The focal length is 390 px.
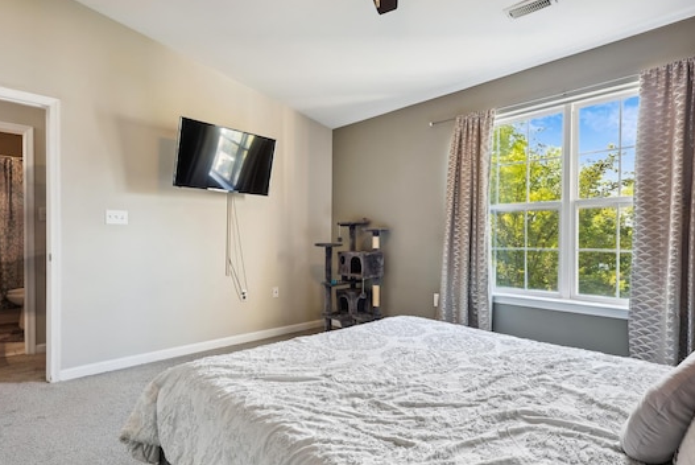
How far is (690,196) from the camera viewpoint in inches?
92.4

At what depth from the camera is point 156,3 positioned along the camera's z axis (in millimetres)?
2889

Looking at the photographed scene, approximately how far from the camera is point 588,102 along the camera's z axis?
289 cm

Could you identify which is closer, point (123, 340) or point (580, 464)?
point (580, 464)

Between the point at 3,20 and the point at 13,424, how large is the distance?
2.67 metres

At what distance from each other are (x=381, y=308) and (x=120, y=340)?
2.45m

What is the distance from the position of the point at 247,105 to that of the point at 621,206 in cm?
336

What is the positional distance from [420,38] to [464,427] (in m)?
2.64

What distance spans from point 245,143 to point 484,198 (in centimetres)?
219

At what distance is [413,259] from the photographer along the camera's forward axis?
3900 millimetres

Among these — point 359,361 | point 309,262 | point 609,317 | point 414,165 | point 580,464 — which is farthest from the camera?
point 309,262

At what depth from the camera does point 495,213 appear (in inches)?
135

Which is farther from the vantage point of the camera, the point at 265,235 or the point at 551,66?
the point at 265,235

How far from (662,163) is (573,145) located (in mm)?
613

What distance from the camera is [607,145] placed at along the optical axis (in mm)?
2845

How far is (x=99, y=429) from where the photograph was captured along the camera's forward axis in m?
2.19

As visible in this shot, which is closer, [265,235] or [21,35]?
[21,35]

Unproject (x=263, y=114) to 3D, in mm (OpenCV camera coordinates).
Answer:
(-886, -1234, 4136)

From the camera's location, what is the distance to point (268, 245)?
166 inches

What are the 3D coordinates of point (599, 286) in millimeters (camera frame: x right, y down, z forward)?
(1805, 384, 2842)

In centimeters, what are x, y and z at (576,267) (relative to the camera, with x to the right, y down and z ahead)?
(170, 26, 295)

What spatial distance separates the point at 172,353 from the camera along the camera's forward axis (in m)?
3.48

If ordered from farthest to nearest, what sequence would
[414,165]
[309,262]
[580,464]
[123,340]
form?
1. [309,262]
2. [414,165]
3. [123,340]
4. [580,464]
